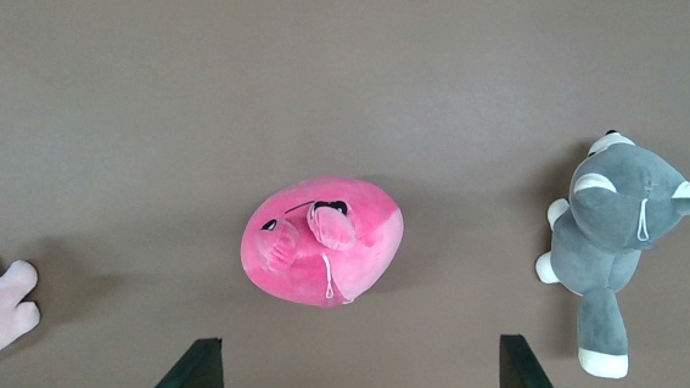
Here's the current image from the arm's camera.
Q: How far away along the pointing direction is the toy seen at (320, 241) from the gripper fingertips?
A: 29.4 centimeters
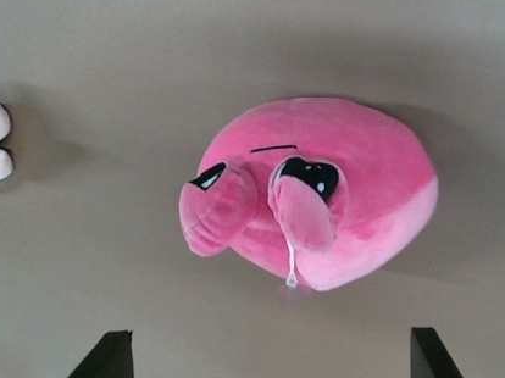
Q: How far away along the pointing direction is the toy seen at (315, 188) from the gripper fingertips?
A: 10.1 centimeters
